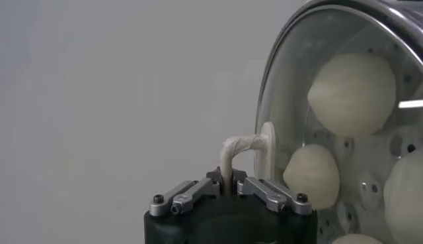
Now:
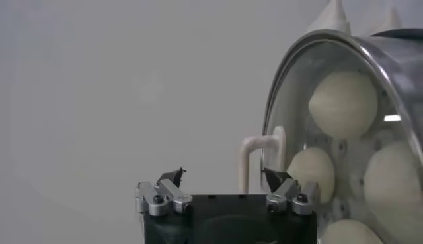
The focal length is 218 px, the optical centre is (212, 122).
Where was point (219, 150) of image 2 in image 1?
[208, 147]
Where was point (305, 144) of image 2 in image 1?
[303, 140]
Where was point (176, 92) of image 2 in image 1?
[159, 84]
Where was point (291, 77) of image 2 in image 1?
[286, 62]
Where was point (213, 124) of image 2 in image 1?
[201, 118]
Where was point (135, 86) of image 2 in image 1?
[112, 78]
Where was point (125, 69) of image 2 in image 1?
[100, 60]
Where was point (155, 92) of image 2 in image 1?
[135, 84]
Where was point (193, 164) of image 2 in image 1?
[180, 162]
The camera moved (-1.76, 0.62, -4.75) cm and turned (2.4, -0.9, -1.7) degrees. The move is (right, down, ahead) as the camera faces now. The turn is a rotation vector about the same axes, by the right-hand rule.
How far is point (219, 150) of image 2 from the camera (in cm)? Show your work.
Match in image 1: (208, 147)
Lens distortion: small
Corrected for the turn = (208, 147) rotated by (-2.4, 0.9, 1.7) degrees = (211, 156)
Parallax in x = 211 - 219 = -8 px, too small to triangulate
Depth ≈ 50.0 cm
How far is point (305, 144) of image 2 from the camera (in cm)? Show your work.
Match in image 1: (303, 140)
Lens distortion: small
Corrected for the turn = (303, 140) rotated by (-2.4, 0.9, 1.7) degrees = (307, 152)
Parallax in y = 152 - 144 = 8 px, too small to triangulate
Depth ≈ 32.9 cm
